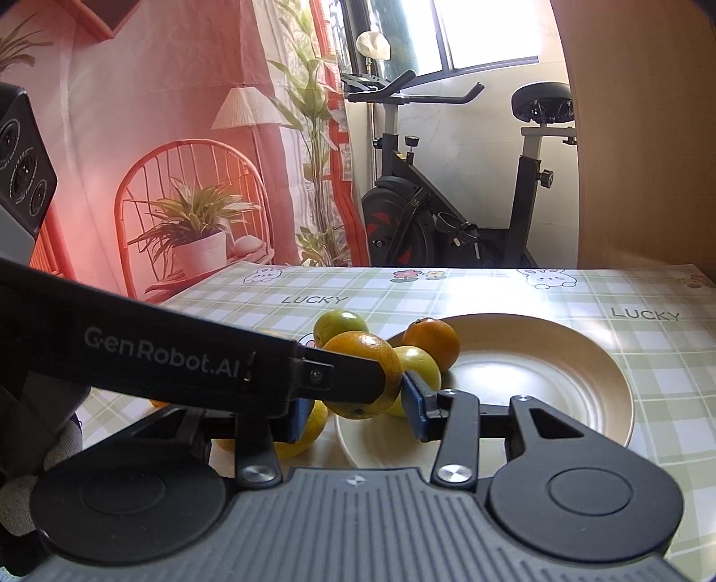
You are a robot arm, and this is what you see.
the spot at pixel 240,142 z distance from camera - 745 millimeters
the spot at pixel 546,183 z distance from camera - 740 millimeters
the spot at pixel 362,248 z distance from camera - 1265 millimeters
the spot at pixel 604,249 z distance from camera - 451 millimeters
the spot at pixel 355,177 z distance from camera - 1199 millimeters
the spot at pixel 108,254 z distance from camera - 567 millimeters
